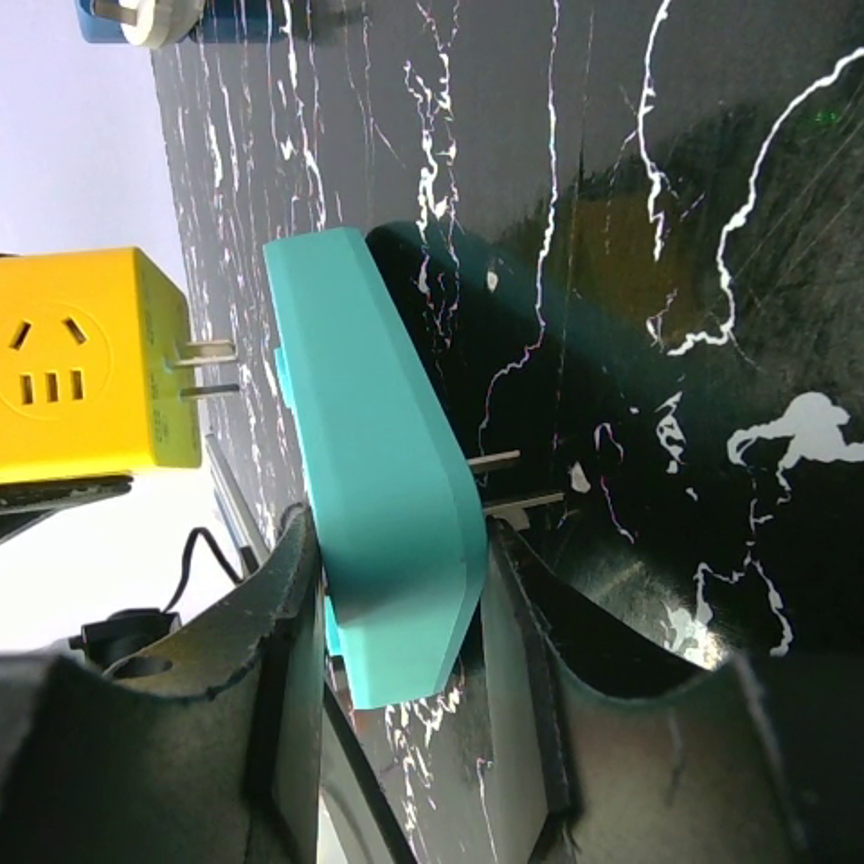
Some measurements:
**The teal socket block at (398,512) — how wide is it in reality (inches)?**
1.2

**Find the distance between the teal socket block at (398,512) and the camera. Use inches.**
5.0

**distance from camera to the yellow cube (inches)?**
7.1

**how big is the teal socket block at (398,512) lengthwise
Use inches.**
5.4

